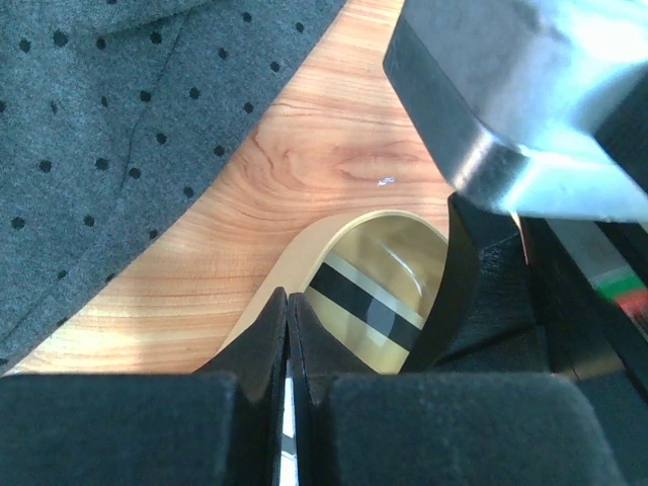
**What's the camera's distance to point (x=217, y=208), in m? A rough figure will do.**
0.18 m

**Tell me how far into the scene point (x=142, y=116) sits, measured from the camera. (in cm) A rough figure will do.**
16 cm

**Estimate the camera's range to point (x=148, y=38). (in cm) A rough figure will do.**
16 cm

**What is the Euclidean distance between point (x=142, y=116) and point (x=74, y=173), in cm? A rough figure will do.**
3 cm

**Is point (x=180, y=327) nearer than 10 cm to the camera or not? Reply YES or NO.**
NO

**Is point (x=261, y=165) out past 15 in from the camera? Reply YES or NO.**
NO

